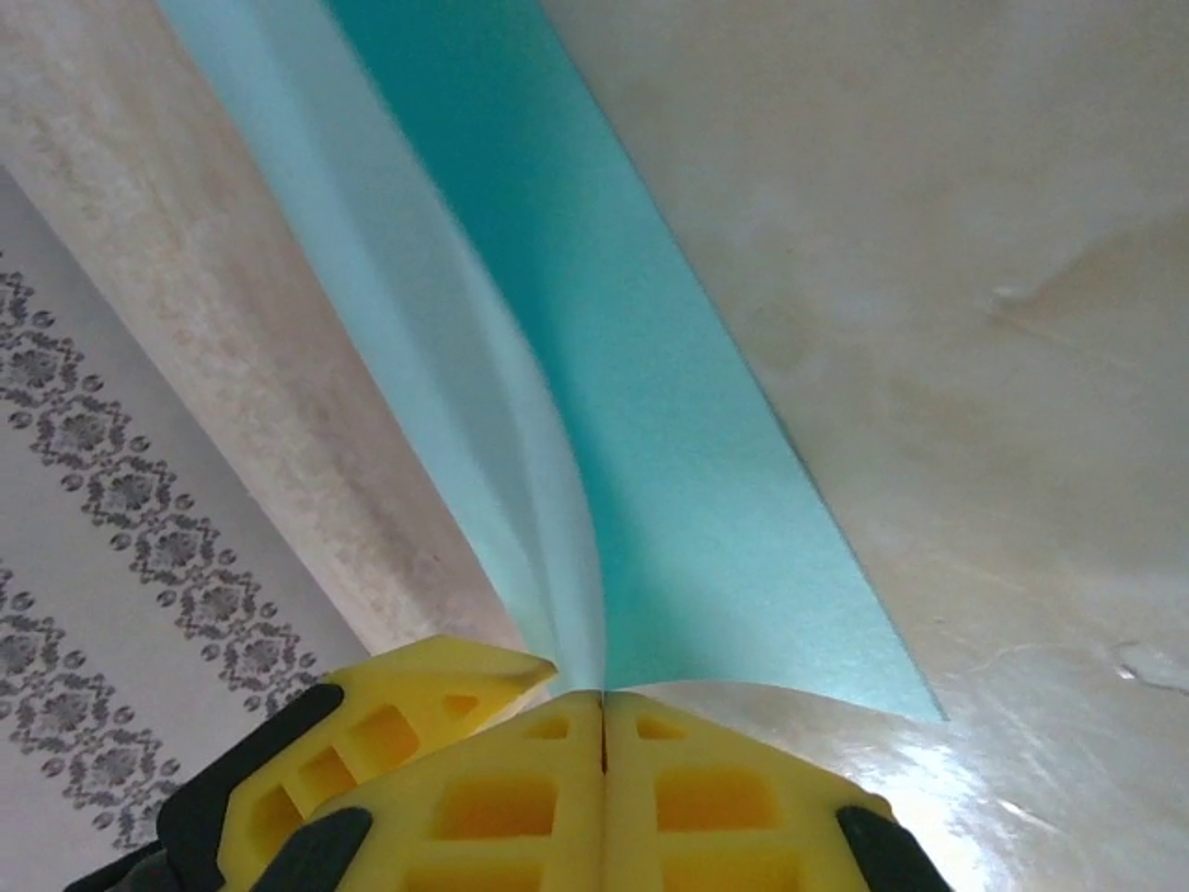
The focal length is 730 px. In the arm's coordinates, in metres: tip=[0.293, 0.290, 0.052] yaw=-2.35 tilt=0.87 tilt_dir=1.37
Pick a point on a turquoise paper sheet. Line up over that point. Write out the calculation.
Turquoise paper sheet: pixel (732, 580)
Going straight down, the gripper lands at: (789, 536)
Gap right in the picture ≈ -0.006 m
Gap up in the picture ≈ -0.022 m
Picture right, in the arm's axes = (cos(yaw), sin(yaw)) = (cos(-2.35), sin(-2.35)) = (-0.703, -0.711)
Picture up, in the arm's axes = (-sin(yaw), cos(yaw)) = (0.711, -0.703)
Move = gap right × picture right + gap up × picture up = -0.006 × (-0.703, -0.711) + (-0.022) × (0.711, -0.703) = (-0.011, 0.020) m
Target = tip + move = (0.293, 0.290) + (-0.011, 0.020) = (0.282, 0.310) m
Distance to move = √((-0.011)² + 0.020²) = 0.023 m
Lined up already (within 0.02 m)? 0.023 ≥ 0.02, so no
